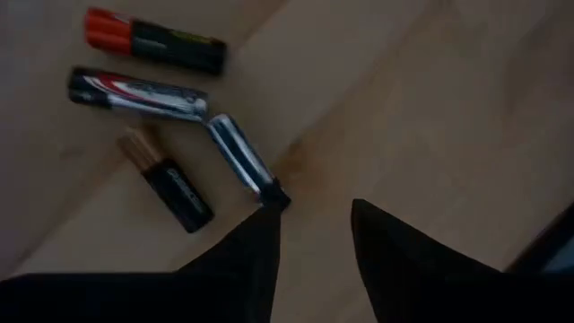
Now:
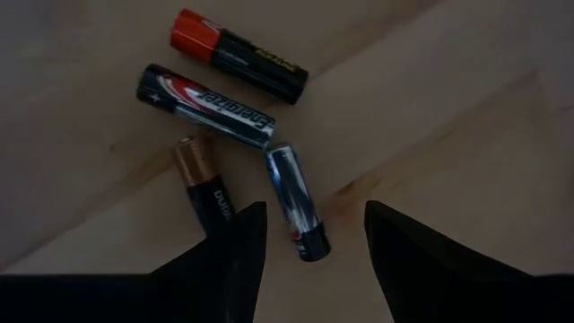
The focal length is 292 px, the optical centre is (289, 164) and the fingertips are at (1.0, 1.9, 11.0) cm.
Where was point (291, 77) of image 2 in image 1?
[210, 50]
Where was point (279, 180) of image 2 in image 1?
[226, 148]
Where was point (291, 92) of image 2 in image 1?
[213, 64]
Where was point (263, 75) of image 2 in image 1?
[183, 54]
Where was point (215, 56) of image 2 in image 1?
[135, 46]
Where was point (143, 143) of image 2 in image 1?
[93, 141]
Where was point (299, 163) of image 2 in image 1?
[238, 127]
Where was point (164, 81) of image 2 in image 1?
[91, 79]
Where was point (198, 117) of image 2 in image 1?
[133, 106]
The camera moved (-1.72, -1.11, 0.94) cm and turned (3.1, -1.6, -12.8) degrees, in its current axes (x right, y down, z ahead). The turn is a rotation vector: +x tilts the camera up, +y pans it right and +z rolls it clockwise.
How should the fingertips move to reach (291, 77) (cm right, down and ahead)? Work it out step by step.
Same point in image 1: (210, 50)
Lens distortion: small
With the camera's turn undone = (210, 50) rotated by (-3.1, 1.6, 12.8) degrees = (245, 55)
Shift in x = 245 − 291 = -46 px
Pixels from centre = 245 − 289 = -44 px
Depth = (focal length × move right − pixels from centre × move ahead) ÷ shift = (292 × (-1.72) − (-44) × 0.94) ÷ (-46) = (-502.24 − (-41.36)) ÷ (-46) = -460.88 ÷ (-46) = 10.0 cm
Right of the camera = (x − centre x) × depth ÷ focal length = (291 − 289) × 10.0 ÷ 292 = 0.1 cm
Down from the camera = (y − centre y) × depth ÷ focal length = (77 − 164) × 10.0 ÷ 292 = -3.0 cm
Offset = (right, down, depth) − fingertips = (0.1, -3.0, 10.0) − (1.0, 1.9, 11.0) = (-0.9, -4.9, -1.0) cm
If I closed now, would that point be between the fingertips? no
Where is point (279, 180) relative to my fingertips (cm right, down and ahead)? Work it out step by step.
Same point in image 1: (226, 148)
Lens distortion: small
With the camera's turn undone = (226, 148) rotated by (-3.1, 1.6, 12.8) degrees = (238, 151)
Shift in x = 238 − 279 = -41 px
Pixels from centre = 238 − 289 = -51 px
Depth = (focal length × move right − pixels from centre × move ahead) ÷ shift = (292 × (-1.72) − (-51) × 0.94) ÷ (-41) = (-502.24 − (-47.94)) ÷ (-41) = -454.3 ÷ (-41) = 11.1 cm
Right of the camera = (x − centre x) × depth ÷ focal length = (279 − 289) × 11.1 ÷ 292 = -0.4 cm
Down from the camera = (y − centre y) × depth ÷ focal length = (180 − 164) × 11.1 ÷ 292 = 0.6 cm
Offset = (right, down, depth) − fingertips = (-0.4, 0.6, 11.1) − (1.0, 1.9, 11.0) = (-1.4, -1.3, 0.1) cm
If I closed now, would that point be between the fingertips? maybe
